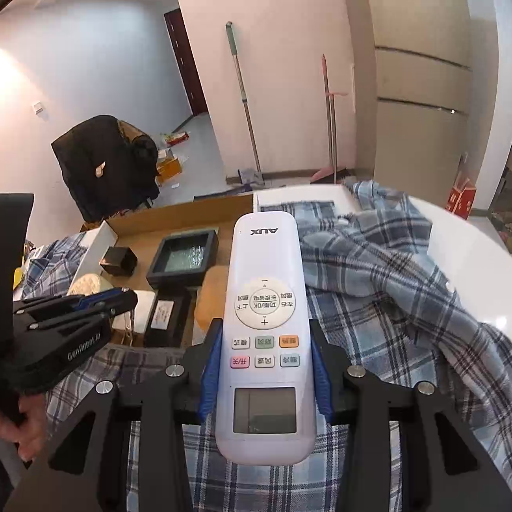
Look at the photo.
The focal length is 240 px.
Q: Which horizontal direction in the frame leads the white AUX air-conditioner remote @ [266, 402] to the plaid cloth @ [380, 299]?
(A) right
(B) left
A: A
Q: vertically in the picture, does the white AUX air-conditioner remote @ [266, 402] go down or up to reach the plaid cloth @ [380, 299]?
(A) up
(B) down
A: A
Q: Toward the plaid cloth @ [380, 299]: does the white AUX air-conditioner remote @ [266, 402] go closer to the camera or farther from the camera?
(A) farther
(B) closer
A: A
Q: Is the white AUX air-conditioner remote @ [266, 402] too wide to fit between gripper fingers opened all the way to 20 millimetres?
(A) No
(B) Yes
A: B
